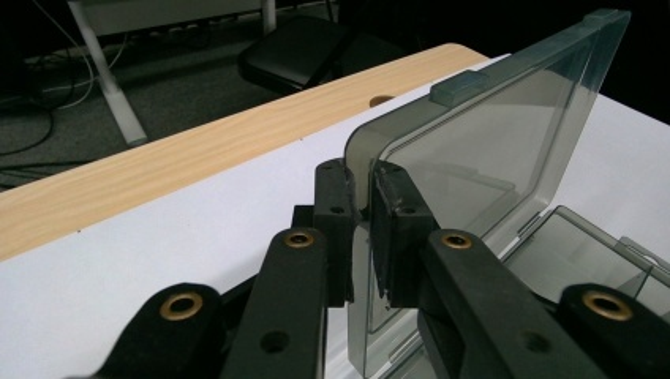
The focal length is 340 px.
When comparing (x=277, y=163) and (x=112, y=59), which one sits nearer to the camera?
(x=277, y=163)

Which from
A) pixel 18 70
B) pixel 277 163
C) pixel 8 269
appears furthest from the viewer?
pixel 18 70

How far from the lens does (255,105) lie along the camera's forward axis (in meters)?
1.494

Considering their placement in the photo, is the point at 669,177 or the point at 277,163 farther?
the point at 669,177

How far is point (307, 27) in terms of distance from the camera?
1.038m

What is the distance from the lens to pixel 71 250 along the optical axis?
242 millimetres

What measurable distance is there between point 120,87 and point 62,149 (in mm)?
412

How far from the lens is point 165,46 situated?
1752 mm

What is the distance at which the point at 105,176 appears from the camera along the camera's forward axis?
31.9cm

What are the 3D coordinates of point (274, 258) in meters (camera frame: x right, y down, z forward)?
(-0.012, 0.014, 0.068)

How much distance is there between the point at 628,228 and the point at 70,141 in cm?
155.3

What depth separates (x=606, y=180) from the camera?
345mm

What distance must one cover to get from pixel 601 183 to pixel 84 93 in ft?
5.698

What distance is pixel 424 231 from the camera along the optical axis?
0.256 ft

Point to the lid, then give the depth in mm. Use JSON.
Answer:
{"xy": [489, 135], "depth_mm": 172}

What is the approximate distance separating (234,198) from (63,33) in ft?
5.270

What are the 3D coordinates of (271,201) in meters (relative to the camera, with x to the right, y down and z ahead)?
(-0.054, 0.010, 0.289)

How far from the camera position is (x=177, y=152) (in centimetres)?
34.9
